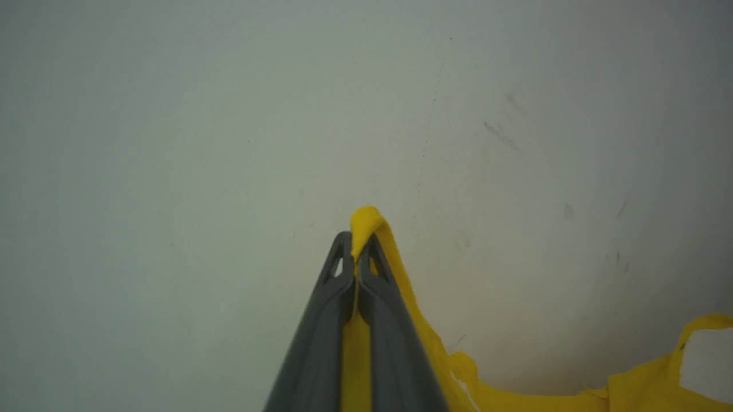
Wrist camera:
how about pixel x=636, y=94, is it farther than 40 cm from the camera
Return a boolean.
False
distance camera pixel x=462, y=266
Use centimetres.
Approximately 25.8 cm
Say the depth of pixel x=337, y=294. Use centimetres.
Approximately 7.4 cm
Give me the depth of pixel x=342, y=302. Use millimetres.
Approximately 74 mm
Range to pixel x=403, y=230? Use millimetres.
Approximately 240 mm
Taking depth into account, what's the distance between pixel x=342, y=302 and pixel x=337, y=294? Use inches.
Approximately 0.1 in
